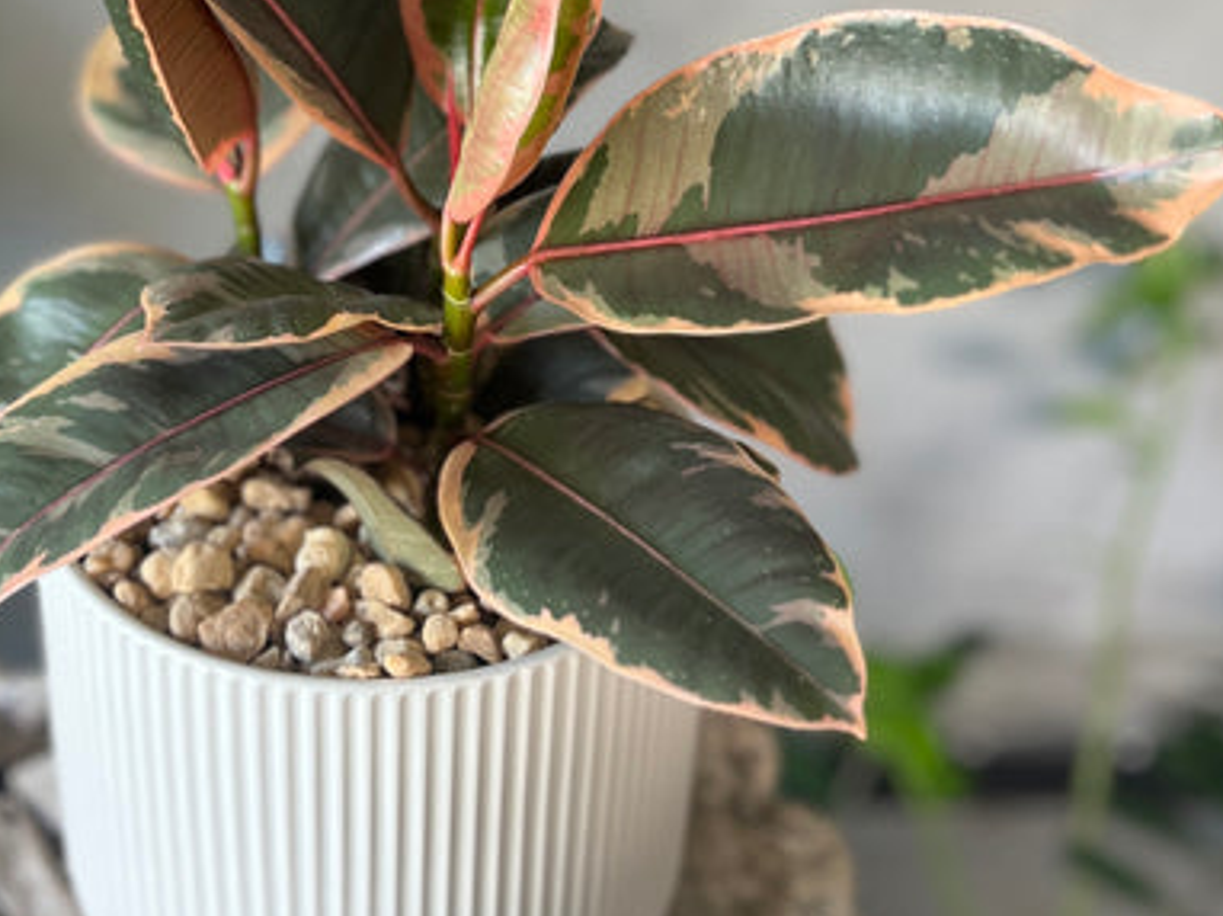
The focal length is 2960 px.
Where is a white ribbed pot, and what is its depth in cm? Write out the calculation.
Pixel: (360, 847)
Edge pixels: (65, 802), (673, 891)
Size in the image = √((673 - 65)² + (891 - 802)²) = 614 px
True size ≈ 14.3 cm
Depth = focal length × true size / size in the image = 2960 × 14.3 / 614 = 68.9 cm
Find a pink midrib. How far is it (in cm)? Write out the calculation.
Pixel: (843, 212)
Edge pixels: (529, 257), (1176, 155)
Size in the image = √((1176 - 529)² + (257 - 155)²) = 655 px
True size ≈ 14.3 cm
Depth = focal length × true size / size in the image = 2960 × 14.3 / 655 = 64.6 cm
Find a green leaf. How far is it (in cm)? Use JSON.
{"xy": [872, 174], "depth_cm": 64.3}
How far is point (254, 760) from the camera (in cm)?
66.7
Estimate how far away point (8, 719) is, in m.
0.89
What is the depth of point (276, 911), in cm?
68.8
